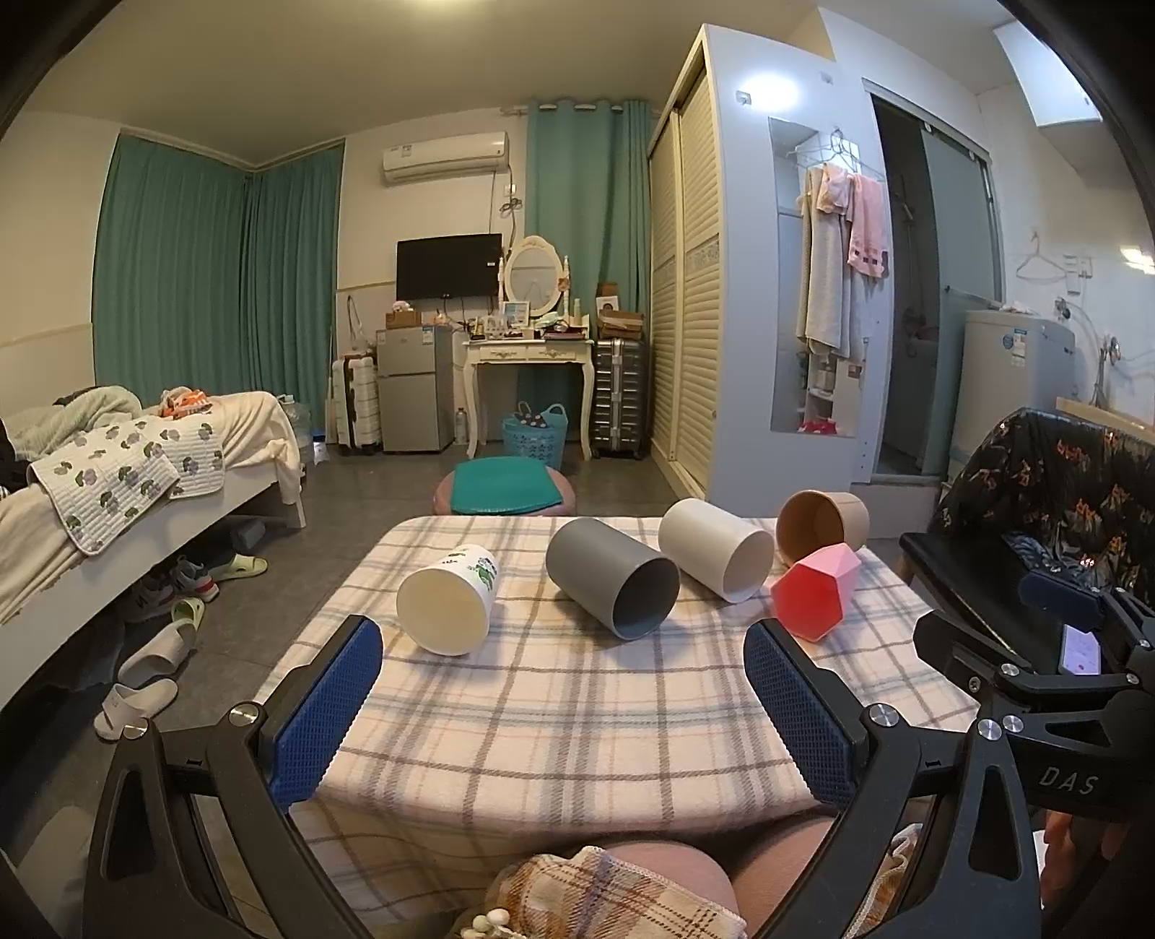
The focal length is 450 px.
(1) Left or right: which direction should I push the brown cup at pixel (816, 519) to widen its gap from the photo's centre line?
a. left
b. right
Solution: b. right
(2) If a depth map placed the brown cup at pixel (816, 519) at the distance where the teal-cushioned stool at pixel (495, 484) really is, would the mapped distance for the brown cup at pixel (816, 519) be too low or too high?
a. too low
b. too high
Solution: b. too high
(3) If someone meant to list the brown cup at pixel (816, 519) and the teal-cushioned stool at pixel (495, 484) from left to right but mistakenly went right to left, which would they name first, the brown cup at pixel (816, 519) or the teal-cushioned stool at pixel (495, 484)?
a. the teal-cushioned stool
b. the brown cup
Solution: b. the brown cup
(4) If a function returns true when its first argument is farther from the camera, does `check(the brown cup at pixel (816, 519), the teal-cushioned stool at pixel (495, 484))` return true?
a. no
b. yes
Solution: a. no
